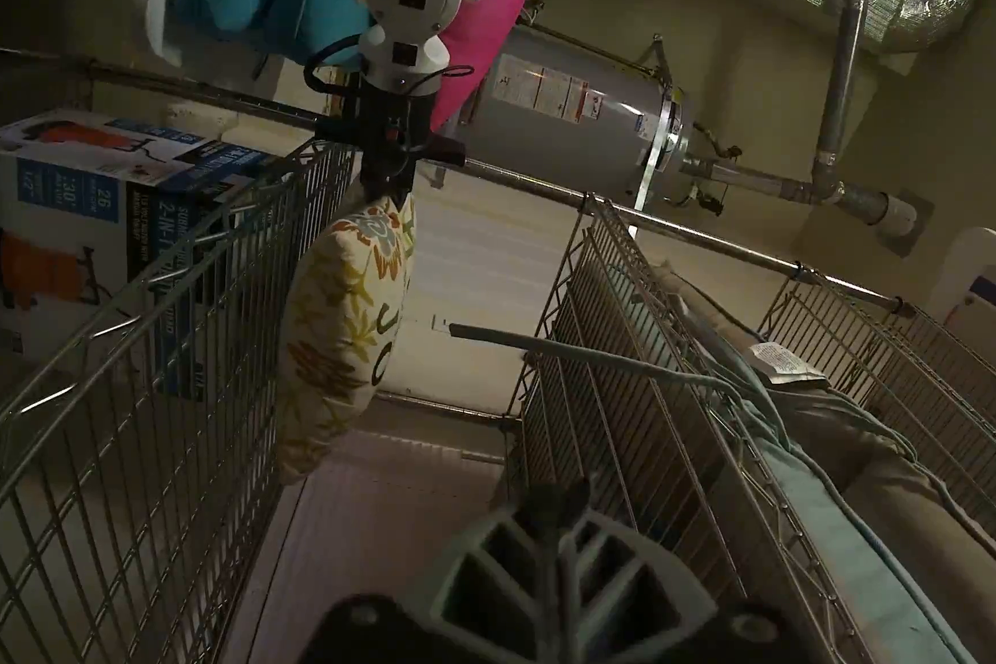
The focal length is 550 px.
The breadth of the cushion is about 10 cm.
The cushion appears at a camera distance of 51 cm.
